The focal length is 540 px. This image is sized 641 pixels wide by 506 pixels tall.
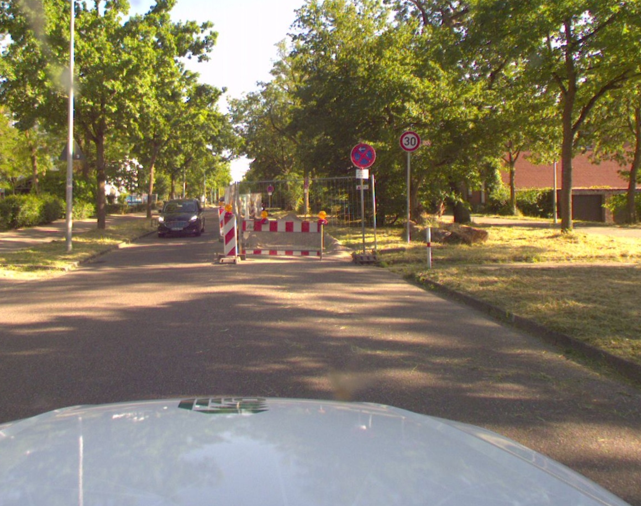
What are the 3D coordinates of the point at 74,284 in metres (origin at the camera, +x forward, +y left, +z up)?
(9.67, 4.72, -0.64)

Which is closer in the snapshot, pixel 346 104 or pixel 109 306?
pixel 109 306

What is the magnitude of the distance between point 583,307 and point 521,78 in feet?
34.8

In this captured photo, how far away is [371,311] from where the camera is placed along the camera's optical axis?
7632mm

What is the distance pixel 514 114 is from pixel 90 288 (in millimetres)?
14479

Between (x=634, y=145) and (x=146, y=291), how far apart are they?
86.5 feet

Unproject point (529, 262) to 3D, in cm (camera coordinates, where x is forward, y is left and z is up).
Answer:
(1342, -451, -13)

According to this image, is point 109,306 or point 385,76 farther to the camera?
point 385,76

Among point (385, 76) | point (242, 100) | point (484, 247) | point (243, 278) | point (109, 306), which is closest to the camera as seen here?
point (109, 306)

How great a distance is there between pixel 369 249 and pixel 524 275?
535 cm

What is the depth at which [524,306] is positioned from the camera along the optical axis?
24.6ft

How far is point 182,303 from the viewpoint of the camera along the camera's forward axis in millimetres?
7810

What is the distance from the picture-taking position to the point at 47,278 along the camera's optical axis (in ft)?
35.4

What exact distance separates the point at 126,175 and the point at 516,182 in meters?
34.6

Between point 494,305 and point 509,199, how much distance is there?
114 feet

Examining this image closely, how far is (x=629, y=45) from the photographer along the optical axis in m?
15.0

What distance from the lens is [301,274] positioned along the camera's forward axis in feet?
36.4

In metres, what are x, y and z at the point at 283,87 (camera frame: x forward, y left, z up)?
(47.24, 3.52, 14.73)

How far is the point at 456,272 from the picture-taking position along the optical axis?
10.7 m

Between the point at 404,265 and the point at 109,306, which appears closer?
the point at 109,306

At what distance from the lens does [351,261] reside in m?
13.7

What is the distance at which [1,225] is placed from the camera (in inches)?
848

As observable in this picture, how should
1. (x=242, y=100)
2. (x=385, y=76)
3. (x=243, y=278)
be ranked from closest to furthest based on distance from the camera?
1. (x=243, y=278)
2. (x=385, y=76)
3. (x=242, y=100)
